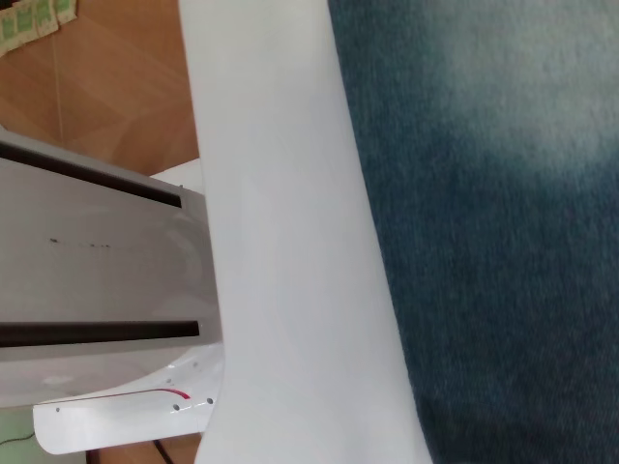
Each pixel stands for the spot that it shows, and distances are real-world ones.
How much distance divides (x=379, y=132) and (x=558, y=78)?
65mm

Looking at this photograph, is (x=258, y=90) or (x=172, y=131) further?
(x=172, y=131)

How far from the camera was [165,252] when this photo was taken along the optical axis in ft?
2.05

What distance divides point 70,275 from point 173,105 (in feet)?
2.64

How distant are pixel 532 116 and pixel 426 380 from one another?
102 millimetres

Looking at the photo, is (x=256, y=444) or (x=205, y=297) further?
(x=205, y=297)

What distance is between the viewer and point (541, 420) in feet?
0.64

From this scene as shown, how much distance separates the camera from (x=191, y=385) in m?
0.82

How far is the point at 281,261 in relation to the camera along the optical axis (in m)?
0.24

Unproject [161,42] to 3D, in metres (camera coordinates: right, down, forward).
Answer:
(-0.333, -0.412, 1.270)

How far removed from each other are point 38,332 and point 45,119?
1066mm

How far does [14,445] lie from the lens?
3.518ft

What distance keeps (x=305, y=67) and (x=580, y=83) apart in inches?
4.22

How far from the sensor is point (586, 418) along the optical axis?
19.1cm

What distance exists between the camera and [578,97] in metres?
0.20

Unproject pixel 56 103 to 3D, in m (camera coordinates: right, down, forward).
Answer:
(-0.606, -0.303, 1.380)

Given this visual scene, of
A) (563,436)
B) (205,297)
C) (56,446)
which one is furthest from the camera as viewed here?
(56,446)

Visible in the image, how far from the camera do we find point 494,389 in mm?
202

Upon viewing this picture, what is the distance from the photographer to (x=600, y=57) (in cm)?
20.2

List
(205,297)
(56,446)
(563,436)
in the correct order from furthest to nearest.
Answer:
(56,446)
(205,297)
(563,436)

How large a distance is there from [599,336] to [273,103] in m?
0.15

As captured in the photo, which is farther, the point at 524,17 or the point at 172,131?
the point at 172,131

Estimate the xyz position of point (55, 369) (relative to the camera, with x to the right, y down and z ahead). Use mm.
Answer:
(-230, 120, 521)
